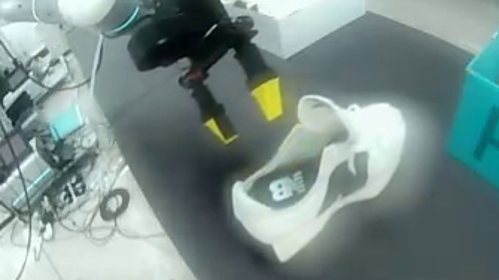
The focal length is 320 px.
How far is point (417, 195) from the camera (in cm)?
41.6
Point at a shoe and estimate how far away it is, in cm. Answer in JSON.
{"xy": [335, 161], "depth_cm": 35.6}
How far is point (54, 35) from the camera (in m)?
2.861
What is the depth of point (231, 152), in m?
0.520
